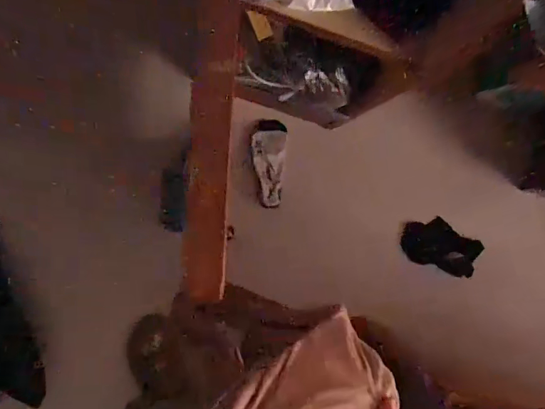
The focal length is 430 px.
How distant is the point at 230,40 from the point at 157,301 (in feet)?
1.60

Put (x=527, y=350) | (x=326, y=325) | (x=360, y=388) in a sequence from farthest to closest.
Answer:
1. (x=527, y=350)
2. (x=326, y=325)
3. (x=360, y=388)

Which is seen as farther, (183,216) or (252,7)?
(183,216)

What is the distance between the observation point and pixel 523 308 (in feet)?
6.09

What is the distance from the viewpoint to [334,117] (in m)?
0.83

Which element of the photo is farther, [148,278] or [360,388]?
[148,278]

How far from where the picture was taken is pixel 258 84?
82.5 centimetres

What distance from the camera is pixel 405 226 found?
3.436 feet

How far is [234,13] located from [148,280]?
0.50 meters

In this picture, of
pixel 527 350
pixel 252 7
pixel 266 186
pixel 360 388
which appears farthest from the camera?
pixel 527 350

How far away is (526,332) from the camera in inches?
74.99

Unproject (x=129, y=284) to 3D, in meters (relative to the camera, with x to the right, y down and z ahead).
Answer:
(-0.245, 0.136, 0.732)

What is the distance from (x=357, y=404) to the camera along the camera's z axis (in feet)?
1.23

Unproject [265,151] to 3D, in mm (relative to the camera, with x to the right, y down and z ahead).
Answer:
(-17, -118, 951)

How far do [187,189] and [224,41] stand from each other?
11.26 inches

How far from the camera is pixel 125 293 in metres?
0.72

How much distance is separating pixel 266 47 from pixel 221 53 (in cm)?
8.3

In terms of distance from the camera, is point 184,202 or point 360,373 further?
point 184,202

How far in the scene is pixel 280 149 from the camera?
3.130 feet

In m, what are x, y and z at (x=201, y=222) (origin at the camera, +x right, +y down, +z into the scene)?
(-0.143, 0.036, 0.860)

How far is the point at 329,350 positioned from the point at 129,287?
0.44m

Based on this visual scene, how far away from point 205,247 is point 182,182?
14.4 cm

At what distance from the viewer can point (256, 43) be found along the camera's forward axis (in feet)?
2.59
